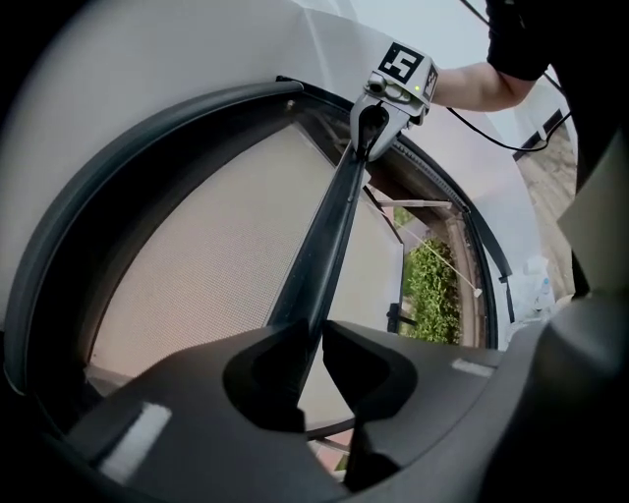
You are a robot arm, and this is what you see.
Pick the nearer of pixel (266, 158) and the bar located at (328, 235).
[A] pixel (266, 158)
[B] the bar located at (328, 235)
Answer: [B] the bar located at (328, 235)
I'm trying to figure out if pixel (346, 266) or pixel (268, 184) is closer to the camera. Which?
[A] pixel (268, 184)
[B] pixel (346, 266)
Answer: [A] pixel (268, 184)
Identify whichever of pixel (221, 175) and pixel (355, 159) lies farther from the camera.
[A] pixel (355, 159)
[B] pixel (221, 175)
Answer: [B] pixel (221, 175)
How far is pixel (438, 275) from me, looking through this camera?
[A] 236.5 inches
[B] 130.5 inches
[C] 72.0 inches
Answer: [B] 130.5 inches
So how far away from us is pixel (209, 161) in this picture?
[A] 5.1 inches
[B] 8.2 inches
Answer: [B] 8.2 inches
